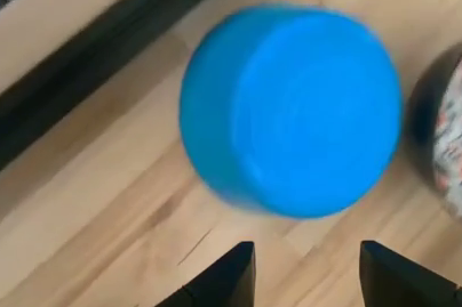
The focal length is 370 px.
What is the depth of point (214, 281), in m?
0.078
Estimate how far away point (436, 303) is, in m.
0.068
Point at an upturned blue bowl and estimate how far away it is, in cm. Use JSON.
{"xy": [291, 107], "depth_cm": 16.0}
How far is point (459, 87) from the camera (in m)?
0.229
